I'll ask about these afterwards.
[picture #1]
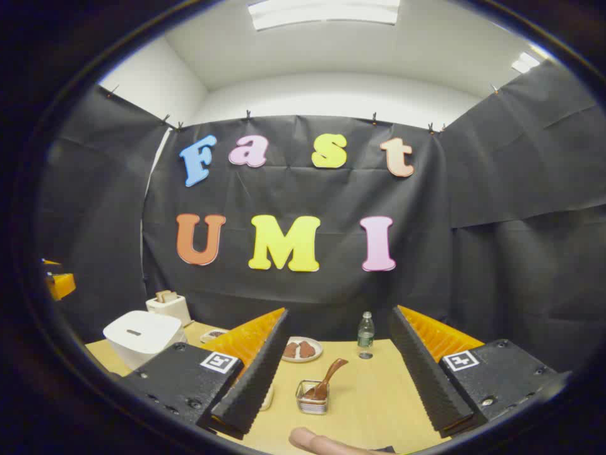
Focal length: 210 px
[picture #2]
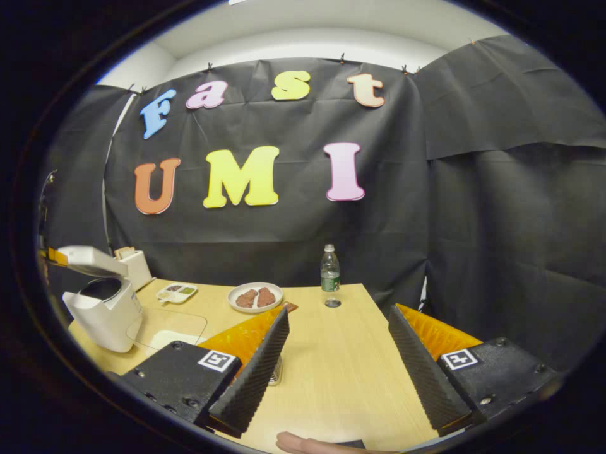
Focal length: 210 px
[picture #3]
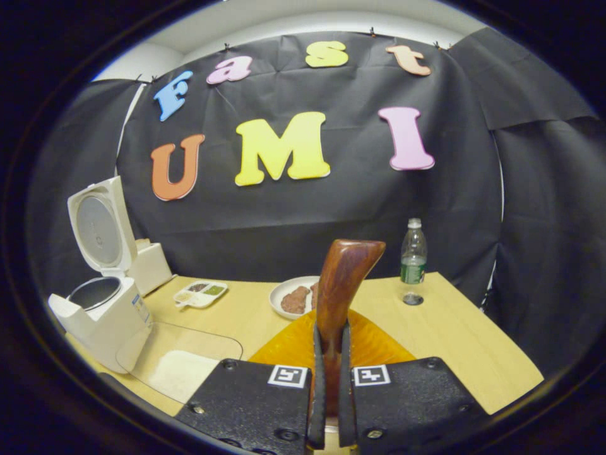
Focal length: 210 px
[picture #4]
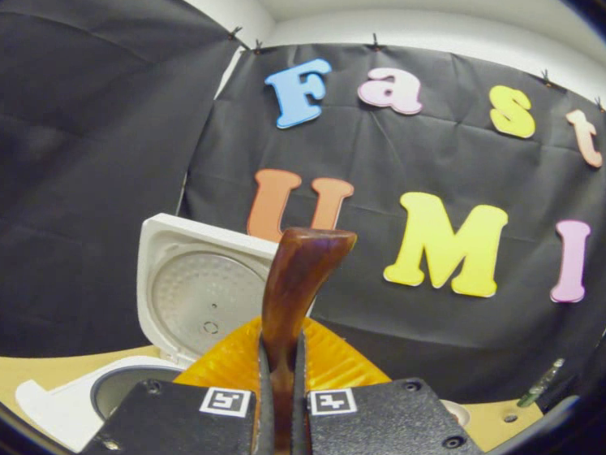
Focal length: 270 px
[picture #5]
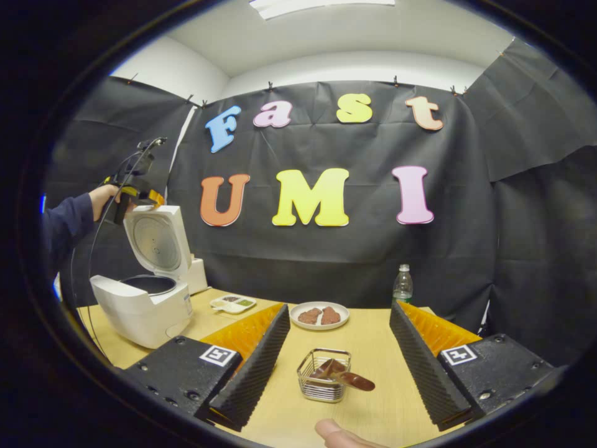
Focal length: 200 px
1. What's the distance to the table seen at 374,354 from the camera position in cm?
36.3
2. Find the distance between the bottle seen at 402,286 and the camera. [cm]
51.3
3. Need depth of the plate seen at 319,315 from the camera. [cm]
63.2
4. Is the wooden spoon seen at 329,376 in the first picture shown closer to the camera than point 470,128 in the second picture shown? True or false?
True.
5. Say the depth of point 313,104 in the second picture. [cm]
83.3
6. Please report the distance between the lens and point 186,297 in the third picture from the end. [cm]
52.2
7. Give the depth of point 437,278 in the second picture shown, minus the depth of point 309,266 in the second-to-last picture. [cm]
67.0
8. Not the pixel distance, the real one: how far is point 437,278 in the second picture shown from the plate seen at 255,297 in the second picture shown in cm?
80.6
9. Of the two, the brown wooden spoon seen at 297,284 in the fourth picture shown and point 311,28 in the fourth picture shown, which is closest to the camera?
brown wooden spoon seen at 297,284 in the fourth picture shown
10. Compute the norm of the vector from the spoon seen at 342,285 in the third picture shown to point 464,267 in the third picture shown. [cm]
87.5
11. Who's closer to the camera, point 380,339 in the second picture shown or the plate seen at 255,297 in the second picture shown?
point 380,339 in the second picture shown
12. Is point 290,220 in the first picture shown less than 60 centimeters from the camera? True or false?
False.
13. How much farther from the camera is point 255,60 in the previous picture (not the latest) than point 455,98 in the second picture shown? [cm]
42.2
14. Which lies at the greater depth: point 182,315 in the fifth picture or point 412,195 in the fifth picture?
point 412,195 in the fifth picture
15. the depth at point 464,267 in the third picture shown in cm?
64.3
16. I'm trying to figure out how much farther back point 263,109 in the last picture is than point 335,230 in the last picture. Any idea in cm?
15.8
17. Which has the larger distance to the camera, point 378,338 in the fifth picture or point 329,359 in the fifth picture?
point 378,338 in the fifth picture
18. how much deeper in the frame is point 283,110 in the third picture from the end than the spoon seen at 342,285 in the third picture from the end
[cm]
58.2
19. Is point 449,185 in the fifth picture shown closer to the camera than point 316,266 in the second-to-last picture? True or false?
False.
